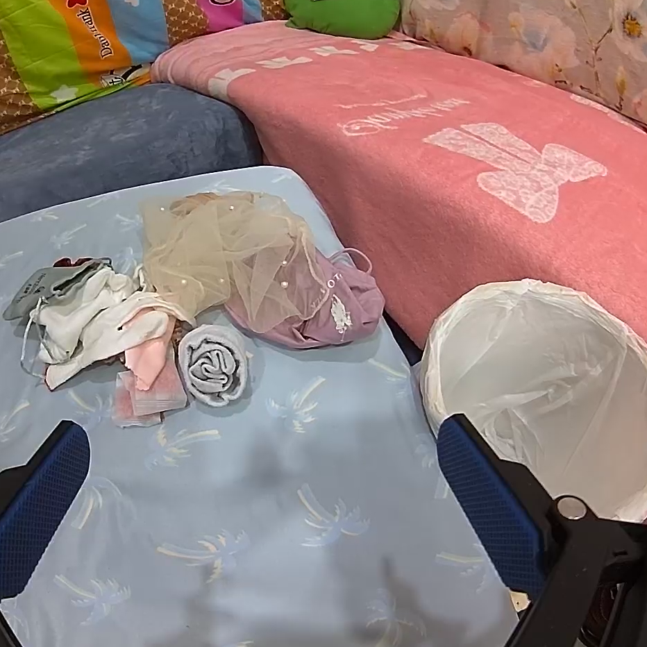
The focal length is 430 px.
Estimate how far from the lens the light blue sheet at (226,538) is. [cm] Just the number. 24.5
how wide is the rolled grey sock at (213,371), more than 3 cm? Yes.
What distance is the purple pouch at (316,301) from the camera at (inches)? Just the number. 13.1
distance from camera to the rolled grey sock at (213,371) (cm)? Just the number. 29.2
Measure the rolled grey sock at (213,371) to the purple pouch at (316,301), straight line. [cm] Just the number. 9.9
